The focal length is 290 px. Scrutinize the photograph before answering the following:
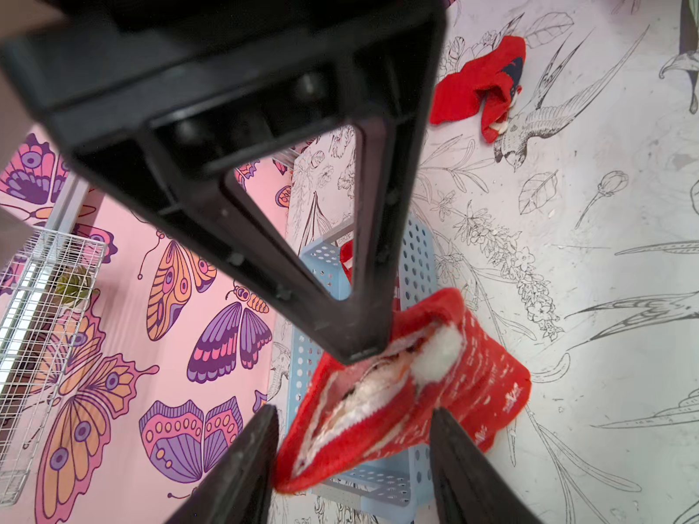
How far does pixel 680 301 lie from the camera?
0.21 m

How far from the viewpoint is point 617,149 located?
257 millimetres

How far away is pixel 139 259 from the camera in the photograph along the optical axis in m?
0.57

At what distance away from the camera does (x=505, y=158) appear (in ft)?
1.11

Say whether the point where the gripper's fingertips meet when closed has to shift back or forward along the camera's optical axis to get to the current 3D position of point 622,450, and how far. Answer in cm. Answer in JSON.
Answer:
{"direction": "forward", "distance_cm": 11.6}

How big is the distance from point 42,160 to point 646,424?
0.83 metres

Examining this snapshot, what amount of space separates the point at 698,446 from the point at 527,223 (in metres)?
0.19

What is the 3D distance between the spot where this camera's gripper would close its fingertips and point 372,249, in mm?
58

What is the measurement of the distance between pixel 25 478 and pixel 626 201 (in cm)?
77.1

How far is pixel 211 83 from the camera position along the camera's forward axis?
0.135ft

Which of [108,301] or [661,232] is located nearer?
[661,232]

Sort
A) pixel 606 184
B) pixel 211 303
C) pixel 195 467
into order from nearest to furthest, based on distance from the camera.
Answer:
pixel 606 184 < pixel 195 467 < pixel 211 303

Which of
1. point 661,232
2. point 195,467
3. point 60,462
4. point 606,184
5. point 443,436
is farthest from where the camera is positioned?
point 195,467

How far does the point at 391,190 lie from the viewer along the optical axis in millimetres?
61

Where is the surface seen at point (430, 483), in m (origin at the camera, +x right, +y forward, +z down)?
(0.070, 0.255, 0.179)

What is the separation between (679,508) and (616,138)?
26.4 centimetres

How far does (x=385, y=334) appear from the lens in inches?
3.33

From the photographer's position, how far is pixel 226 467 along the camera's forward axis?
70 millimetres

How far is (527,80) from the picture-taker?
0.34 meters

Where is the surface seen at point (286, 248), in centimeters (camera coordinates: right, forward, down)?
(-1.5, 6.9, -0.3)

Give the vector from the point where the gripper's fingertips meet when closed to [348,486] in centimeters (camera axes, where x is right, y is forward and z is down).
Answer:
(-0.2, 20.0, 16.1)

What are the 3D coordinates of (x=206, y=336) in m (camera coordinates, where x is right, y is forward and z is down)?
(-0.291, 0.608, 0.142)

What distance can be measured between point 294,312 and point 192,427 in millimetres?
616

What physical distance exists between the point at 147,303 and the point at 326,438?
596mm

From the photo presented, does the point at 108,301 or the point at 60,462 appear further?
the point at 108,301

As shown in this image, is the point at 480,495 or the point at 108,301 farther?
the point at 108,301

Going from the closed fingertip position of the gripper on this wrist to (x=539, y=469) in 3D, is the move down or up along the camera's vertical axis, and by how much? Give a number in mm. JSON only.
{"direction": "down", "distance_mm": 114}
